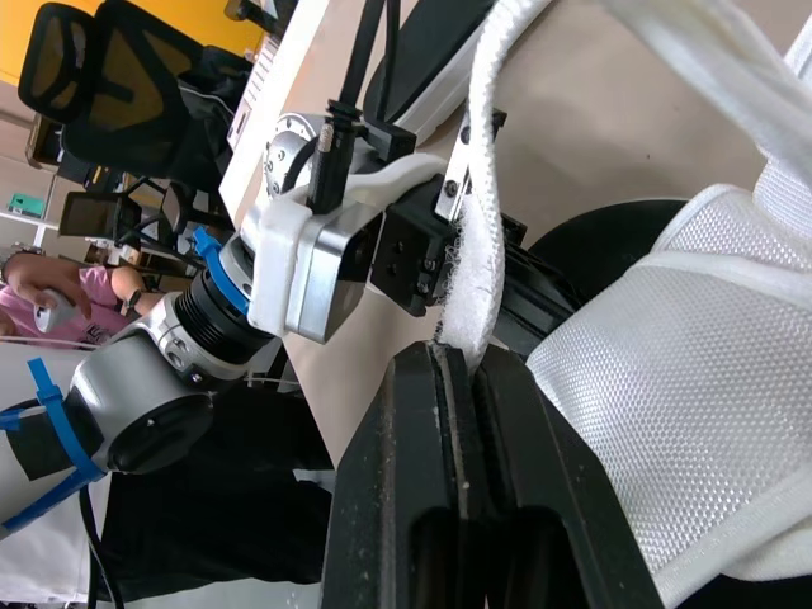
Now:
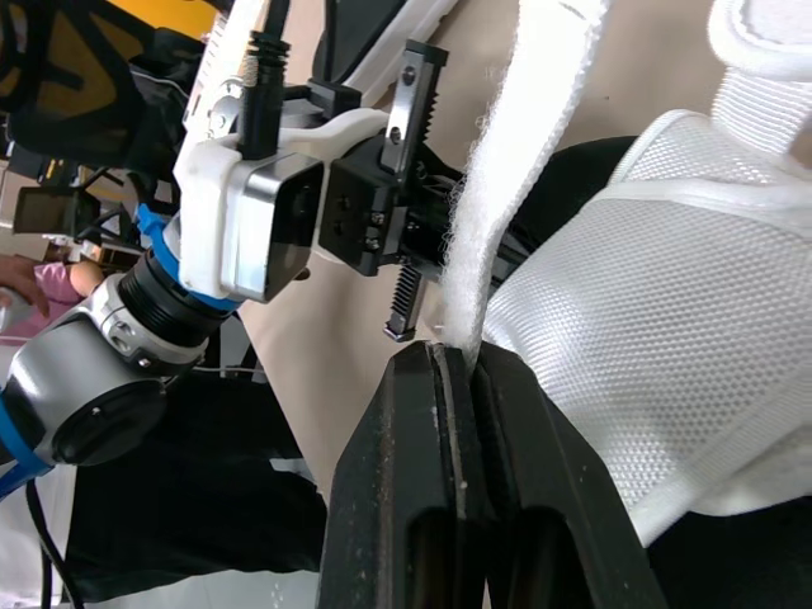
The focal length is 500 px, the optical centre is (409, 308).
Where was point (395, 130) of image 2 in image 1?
[450, 183]
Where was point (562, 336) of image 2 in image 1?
[608, 393]
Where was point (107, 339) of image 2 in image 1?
[163, 354]
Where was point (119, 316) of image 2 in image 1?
[176, 333]
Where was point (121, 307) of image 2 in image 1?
[177, 325]
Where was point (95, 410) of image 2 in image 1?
[150, 422]
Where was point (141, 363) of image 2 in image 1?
[194, 378]
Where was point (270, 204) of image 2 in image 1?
[337, 258]
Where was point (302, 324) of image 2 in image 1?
[343, 348]
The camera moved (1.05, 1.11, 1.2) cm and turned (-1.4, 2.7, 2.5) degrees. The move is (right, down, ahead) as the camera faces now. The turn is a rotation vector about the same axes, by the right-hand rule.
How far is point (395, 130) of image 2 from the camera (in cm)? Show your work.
Match in image 1: (450, 183)
Lens distortion: small
With the camera's turn undone = (450, 183) rotated by (1.4, -2.7, -2.5) degrees = (421, 169)
Disparity in y = 169 − 130 = 39 px
Pixels from centre = 169 − 308 = -139 px
Depth = (focal length × move down − pixels from centre × move ahead) ÷ disparity = (500 × 1.11 − (-139) × 1.2) ÷ 39 = (555 − (-166.8)) ÷ 39 = 721.8 ÷ 39 = 18.5 cm
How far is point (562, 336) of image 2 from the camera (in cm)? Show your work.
Match in image 1: (608, 393)
Lens distortion: small
With the camera's turn undone = (608, 393) rotated by (1.4, -2.7, -2.5) degrees = (584, 371)
Disparity in y = 371 − 336 = 35 px
Pixels from centre = 371 − 308 = 63 px
Depth = (focal length × move down − pixels from centre × move ahead) ÷ disparity = (500 × 1.11 − 63 × 1.2) ÷ 35 = (555 − 75.6) ÷ 35 = 479.4 ÷ 35 = 13.7 cm
